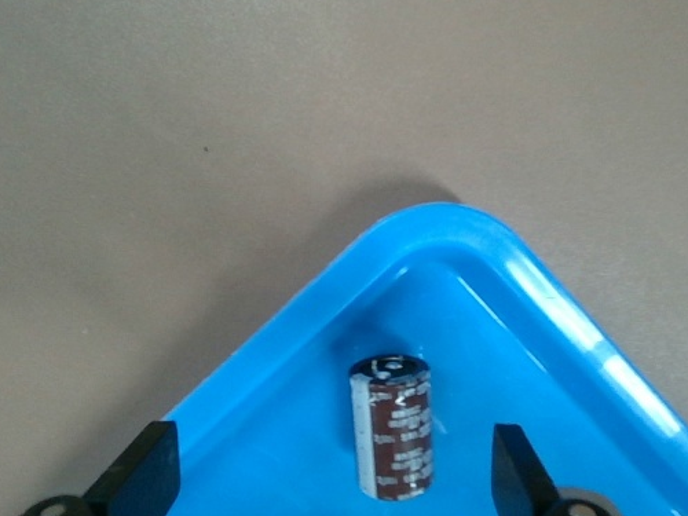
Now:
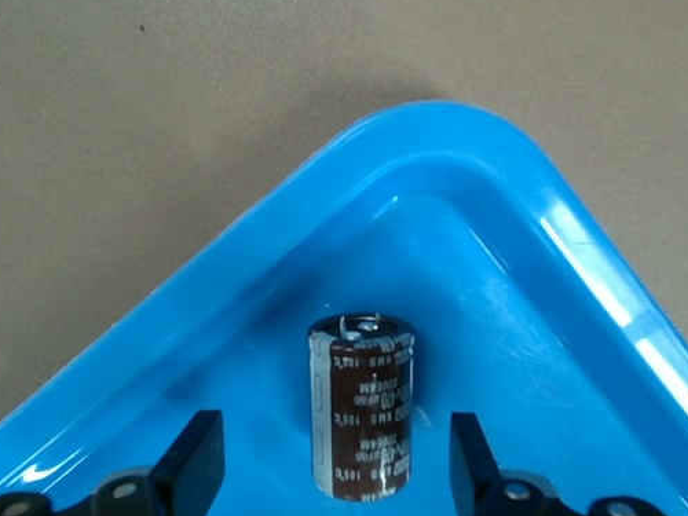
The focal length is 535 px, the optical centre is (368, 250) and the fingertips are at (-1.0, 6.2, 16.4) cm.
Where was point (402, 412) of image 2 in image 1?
[425, 430]
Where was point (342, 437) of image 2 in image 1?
[381, 452]
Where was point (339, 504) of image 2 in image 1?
[380, 504]
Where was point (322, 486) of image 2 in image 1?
[367, 491]
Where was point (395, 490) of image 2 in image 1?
[424, 490]
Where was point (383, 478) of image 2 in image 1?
[413, 481]
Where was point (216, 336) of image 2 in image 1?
[280, 379]
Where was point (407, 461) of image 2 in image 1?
[431, 467]
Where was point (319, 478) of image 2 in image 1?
[364, 484]
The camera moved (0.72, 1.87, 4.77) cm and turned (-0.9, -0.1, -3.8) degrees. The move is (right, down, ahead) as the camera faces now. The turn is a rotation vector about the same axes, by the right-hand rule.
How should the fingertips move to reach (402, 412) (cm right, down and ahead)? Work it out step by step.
Match in image 1: (425, 430)
Lens distortion: small
Without the rotation = (425, 430) rotated by (0.9, 0.1, 3.8) degrees = (414, 424)
Shift in x = 414 − 402 = 12 px
Pixels from centre = 414 − 368 = 46 px
Depth = (focal length × move right − pixels from centre × move ahead) / shift = (535 × 0.72 − 46 × 4.77) / 12 = (385.2 − 219.42) / 12 = 165.78 / 12 = 13.8 cm
Right of the camera = (x − centre x) × depth / focal length = (402 − 368) × 13.8 / 535 = 0.9 cm
Down from the camera = (y − centre y) × depth / focal length = (412 − 250) × 13.8 / 535 = 4.2 cm
From the fingertips = (right, down, depth) − fingertips = (0.9, 4.2, 13.8) − (-1.0, 6.2, 16.4) = (1.9, -2.0, -2.6) cm
Between the fingers? no
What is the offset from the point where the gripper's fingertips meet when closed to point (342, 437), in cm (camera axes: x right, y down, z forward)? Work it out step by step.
Match in image 1: (381, 452)
Lens distortion: small
Without the rotation = (381, 452) rotated by (0.9, 0.1, 3.8) degrees = (369, 443)
Shift in x = 369 − 342 = 27 px
Pixels from centre = 369 − 368 = 1 px
Depth = (focal length × move right − pixels from centre × move ahead) / shift = (535 × 0.72 − 1 × 4.77) / 27 = (385.2 − 4.77) / 27 = 380.43 / 27 = 14.1 cm
Right of the camera = (x − centre x) × depth / focal length = (342 − 368) × 14.1 / 535 = -0.7 cm
Down from the camera = (y − centre y) × depth / focal length = (437 − 250) × 14.1 / 535 = 4.9 cm
From the fingertips = (right, down, depth) − fingertips = (-0.7, 4.9, 14.1) − (-1.0, 6.2, 16.4) = (0.3, -1.3, -2.3) cm
Between the fingers? maybe
